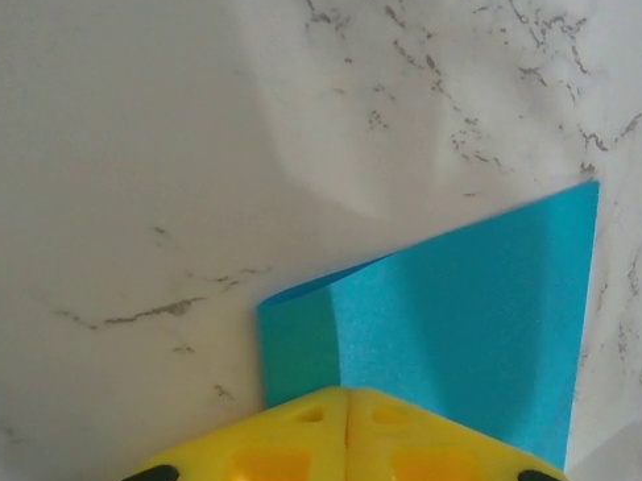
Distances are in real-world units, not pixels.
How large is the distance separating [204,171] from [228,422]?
3.8 cm

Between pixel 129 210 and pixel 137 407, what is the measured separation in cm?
2.7

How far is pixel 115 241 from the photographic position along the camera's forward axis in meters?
0.063

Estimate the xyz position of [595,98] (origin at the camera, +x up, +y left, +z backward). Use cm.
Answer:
(3.3, -6.4, -11.7)

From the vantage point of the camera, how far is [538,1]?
9.8 centimetres

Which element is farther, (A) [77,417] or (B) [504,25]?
(B) [504,25]

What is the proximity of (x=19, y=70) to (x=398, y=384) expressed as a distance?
0.258 ft

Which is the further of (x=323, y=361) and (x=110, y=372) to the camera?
(x=323, y=361)

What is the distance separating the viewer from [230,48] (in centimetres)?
6.6

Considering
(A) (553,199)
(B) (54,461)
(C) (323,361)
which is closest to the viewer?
(B) (54,461)

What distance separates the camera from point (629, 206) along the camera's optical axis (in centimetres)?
14.1

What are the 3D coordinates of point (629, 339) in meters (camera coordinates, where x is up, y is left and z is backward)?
(-0.033, -0.102, -0.164)

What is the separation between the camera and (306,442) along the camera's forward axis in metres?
0.070

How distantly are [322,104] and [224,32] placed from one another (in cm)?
1.7

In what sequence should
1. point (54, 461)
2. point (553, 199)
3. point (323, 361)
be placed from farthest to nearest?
1. point (553, 199)
2. point (323, 361)
3. point (54, 461)

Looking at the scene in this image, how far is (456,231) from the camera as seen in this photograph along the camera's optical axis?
99mm

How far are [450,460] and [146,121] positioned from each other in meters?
0.058

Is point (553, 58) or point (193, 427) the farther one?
point (553, 58)

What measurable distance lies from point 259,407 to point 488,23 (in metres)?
0.077

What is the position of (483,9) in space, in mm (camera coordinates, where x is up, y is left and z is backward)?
(40, -28, -90)

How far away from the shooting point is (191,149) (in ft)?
0.216

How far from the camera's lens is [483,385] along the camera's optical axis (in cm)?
11.7

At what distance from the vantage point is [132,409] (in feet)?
0.227
